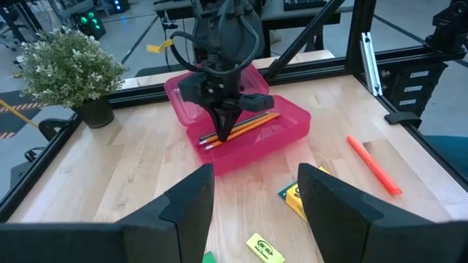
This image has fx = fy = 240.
The gap from the gripper tips to the thin orange pencil at x=244, y=125 is around 379 millimetres.
